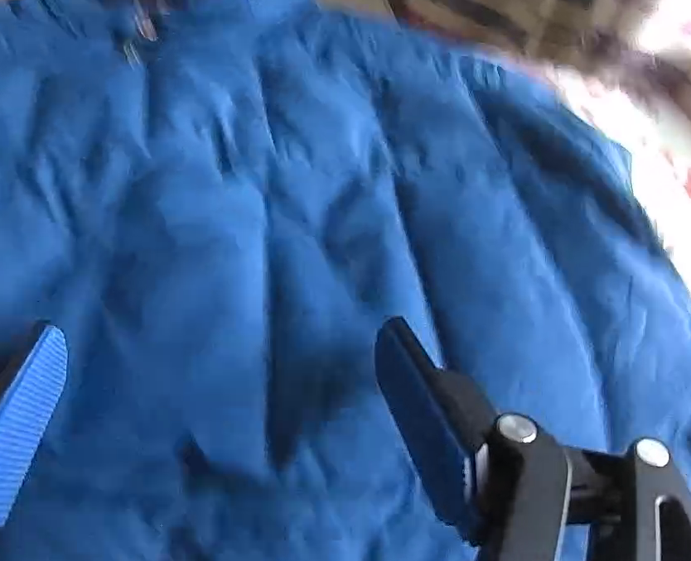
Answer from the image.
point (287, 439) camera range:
13 centimeters.
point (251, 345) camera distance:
14 centimeters.
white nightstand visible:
No.
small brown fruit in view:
No.
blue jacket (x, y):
(189, 183)
